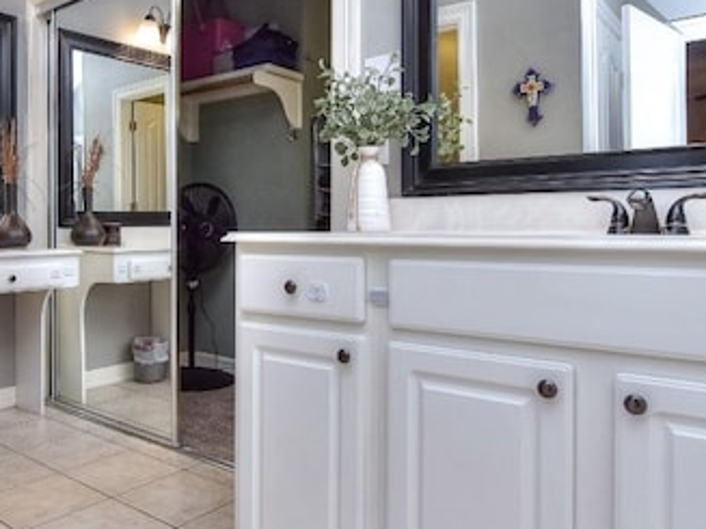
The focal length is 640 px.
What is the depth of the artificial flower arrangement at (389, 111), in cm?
169.6
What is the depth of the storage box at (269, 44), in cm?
366.6
